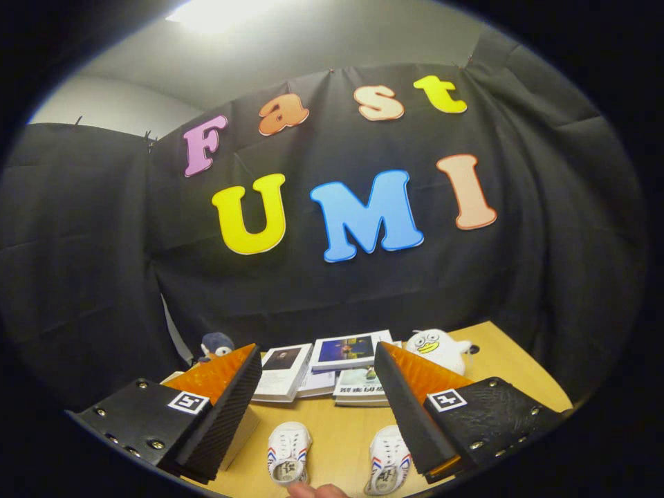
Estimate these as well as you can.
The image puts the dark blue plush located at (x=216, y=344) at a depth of 51.7 centimeters.
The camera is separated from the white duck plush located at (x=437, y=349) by 40.0 centimeters.
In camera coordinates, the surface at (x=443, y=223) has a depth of 70.6 centimeters.
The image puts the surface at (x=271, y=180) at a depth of 80.2 centimeters.
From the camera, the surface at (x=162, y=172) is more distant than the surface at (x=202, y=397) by 86.4 centimeters.
